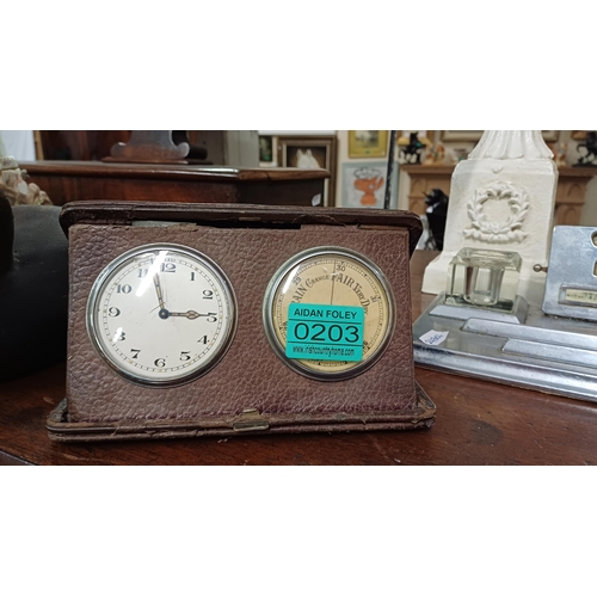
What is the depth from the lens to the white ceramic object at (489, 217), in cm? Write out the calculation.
Edge pixels: (523, 129), (523, 290)
Real size parallel to the image plane ≈ 10.9 cm
Size in the image = 290 - 129 = 161 px
Focal length ≈ 460 px
Depth = focal length * real size / size in the image = 460 * 10.9 / 161 = 31.1 cm
